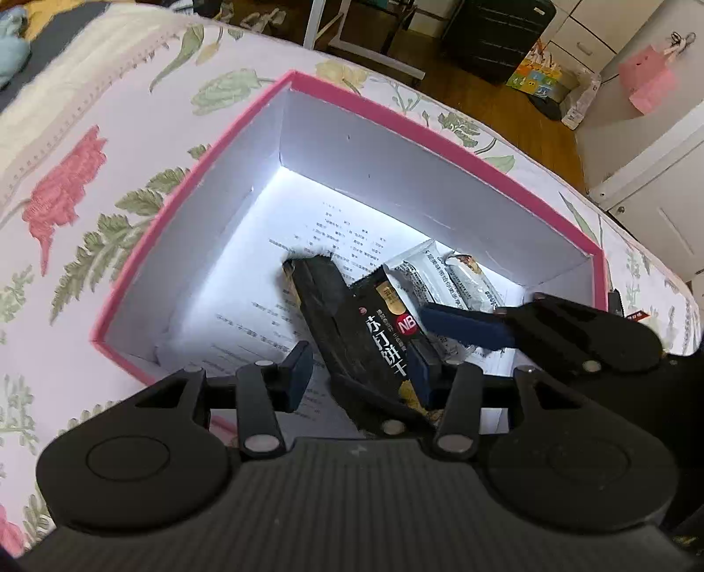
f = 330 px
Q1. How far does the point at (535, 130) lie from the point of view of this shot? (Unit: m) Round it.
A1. roughly 1.19m

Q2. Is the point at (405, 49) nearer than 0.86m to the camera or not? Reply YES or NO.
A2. NO

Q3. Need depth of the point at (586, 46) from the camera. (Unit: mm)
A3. roughly 992mm

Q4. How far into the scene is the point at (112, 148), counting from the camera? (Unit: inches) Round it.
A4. roughly 10in

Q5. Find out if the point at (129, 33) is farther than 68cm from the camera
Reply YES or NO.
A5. NO

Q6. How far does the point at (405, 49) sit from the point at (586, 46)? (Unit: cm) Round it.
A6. roughly 93cm

